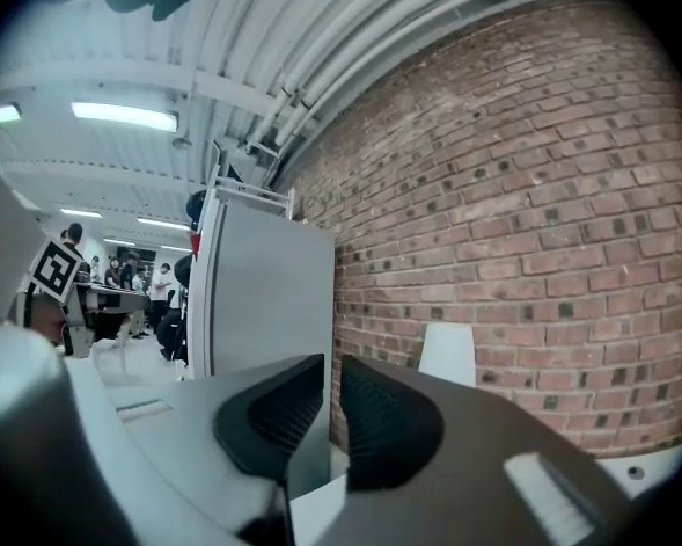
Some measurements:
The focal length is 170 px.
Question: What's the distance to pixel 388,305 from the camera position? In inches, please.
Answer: 25.5

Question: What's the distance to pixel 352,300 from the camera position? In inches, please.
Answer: 31.1

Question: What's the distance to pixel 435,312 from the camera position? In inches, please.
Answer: 20.1

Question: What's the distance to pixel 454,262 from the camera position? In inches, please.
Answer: 19.0

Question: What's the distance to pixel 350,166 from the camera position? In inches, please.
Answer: 35.1

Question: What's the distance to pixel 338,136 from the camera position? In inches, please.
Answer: 39.9

